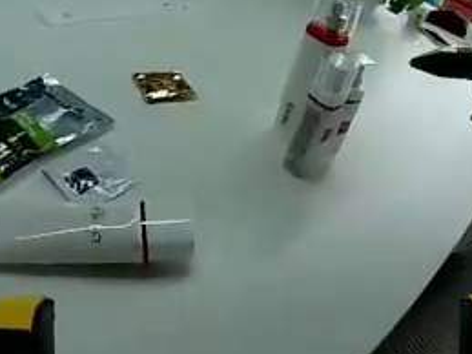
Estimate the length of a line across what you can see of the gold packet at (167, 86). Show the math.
Actual size ≈ 6.5 cm
Opposite edges: (138, 88), (191, 85)
Size in pixels = √((191 - 138)² + (88 - 85)²) = 53 px
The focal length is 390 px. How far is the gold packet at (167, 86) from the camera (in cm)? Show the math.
Distance = focal length × actual size / size in pixels = 390 × 6.5 / 53 = 47.8 cm
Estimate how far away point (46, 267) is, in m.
0.223
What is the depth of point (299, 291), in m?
0.268
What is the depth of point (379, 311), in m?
0.267
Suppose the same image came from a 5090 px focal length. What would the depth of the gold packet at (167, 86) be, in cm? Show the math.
Distance = focal length × actual size / size in pixels = 5090 × 6.5 / 53 = 624.2 cm
